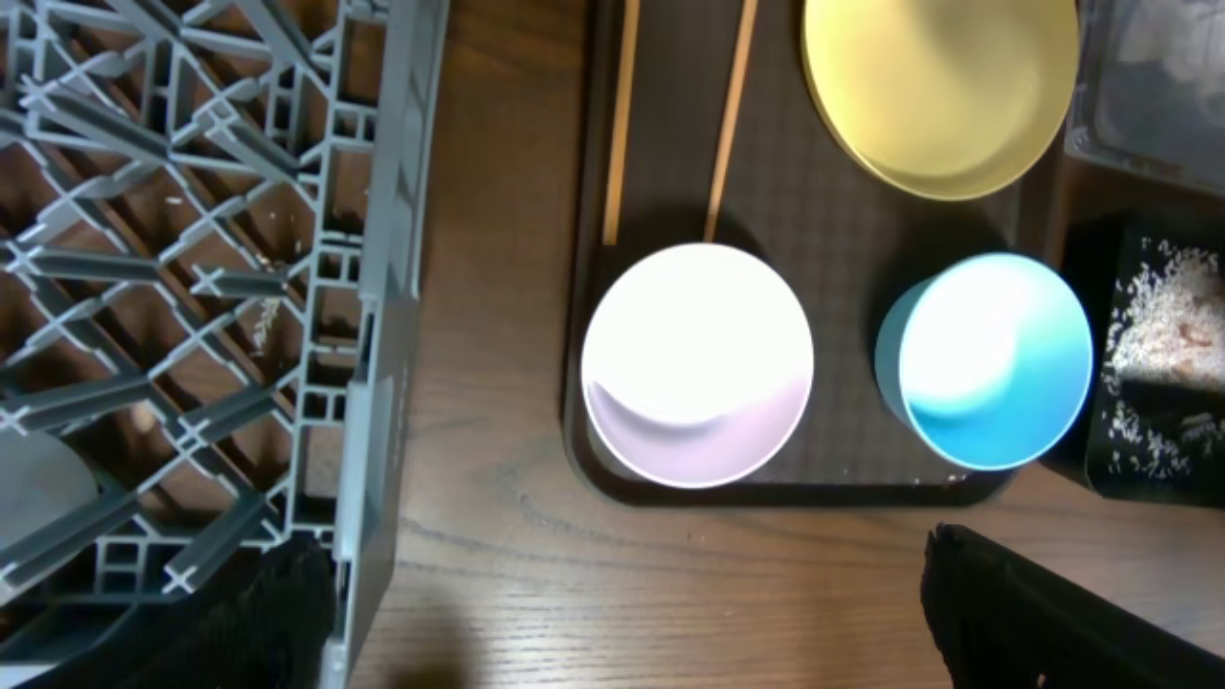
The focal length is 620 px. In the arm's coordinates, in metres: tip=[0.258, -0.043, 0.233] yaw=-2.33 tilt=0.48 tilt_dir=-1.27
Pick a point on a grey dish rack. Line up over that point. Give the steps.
Grey dish rack: at (87, 111)
Going straight down, the gripper lands at: (501, 387)
Offset right in the image ≈ -0.155 m
Offset up in the image ≈ 0.109 m
Image right, in the arm's axes = (cos(yaw), sin(yaw)) = (cos(-2.33), sin(-2.33)) = (-0.688, -0.725)
Image up, in the arm's axes = (-sin(yaw), cos(yaw)) = (0.725, -0.688)
Move = offset right * image right + offset up * image up = -0.155 * (-0.688, -0.725) + 0.109 * (0.725, -0.688) = (0.186, 0.037) m
Goal = tip + move = (0.258, -0.043) + (0.186, 0.037) = (0.444, -0.006) m
Length of the move = sqrt(0.186^2 + 0.037^2) = 0.190 m
Lined up before the move (within 0.02 m)? 0.190 >= 0.02, so no
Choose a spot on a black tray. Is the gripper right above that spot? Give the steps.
Black tray: at (852, 238)
Going straight down, the gripper lands at: (501, 387)
Offset right in the image ≈ 0.204 m
Offset up in the image ≈ 0.087 m
Image right, in the arm's axes = (cos(yaw), sin(yaw)) = (cos(-2.33), sin(-2.33)) = (-0.688, -0.725)
Image up, in the arm's axes = (-sin(yaw), cos(yaw)) = (0.725, -0.688)
Move = offset right * image right + offset up * image up = 0.204 * (-0.688, -0.725) + 0.087 * (0.725, -0.688) = (-0.077, -0.208) m
Goal = tip + move = (0.258, -0.043) + (-0.077, -0.208) = (0.181, -0.251) m
Length of the move = sqrt((-0.077)^2 + (-0.208)^2) = 0.222 m
Lined up (within 0.02 m)? 0.222 >= 0.02, so no
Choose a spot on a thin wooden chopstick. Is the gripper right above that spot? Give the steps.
Thin wooden chopstick: at (734, 92)
Going straight down, the gripper lands at: (501, 387)
Offset right in the image ≈ 0.125 m
Offset up in the image ≈ 0.164 m
Image right, in the arm's axes = (cos(yaw), sin(yaw)) = (cos(-2.33), sin(-2.33)) = (-0.688, -0.725)
Image up, in the arm's axes = (-sin(yaw), cos(yaw)) = (0.725, -0.688)
Move = offset right * image right + offset up * image up = 0.125 * (-0.688, -0.725) + 0.164 * (0.725, -0.688) = (0.033, -0.203) m
Goal = tip + move = (0.258, -0.043) + (0.033, -0.203) = (0.291, -0.246) m
Length of the move = sqrt(0.033^2 + (-0.203)^2) = 0.206 m
Lined up (within 0.02 m)? 0.206 >= 0.02, so no
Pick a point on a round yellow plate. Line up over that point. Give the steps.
Round yellow plate: at (942, 75)
Going straight down, the gripper lands at: (501, 387)
Offset right in the image ≈ 0.261 m
Offset up in the image ≈ 0.188 m
Image right, in the arm's axes = (cos(yaw), sin(yaw)) = (cos(-2.33), sin(-2.33)) = (-0.688, -0.725)
Image up, in the arm's axes = (-sin(yaw), cos(yaw)) = (0.725, -0.688)
Move = offset right * image right + offset up * image up = 0.261 * (-0.688, -0.725) + 0.188 * (0.725, -0.688) = (-0.043, -0.319) m
Goal = tip + move = (0.258, -0.043) + (-0.043, -0.319) = (0.215, -0.362) m
Length of the move = sqrt((-0.043)^2 + (-0.319)^2) = 0.322 m
Lined up before the move (within 0.02 m)? 0.322 >= 0.02, so no
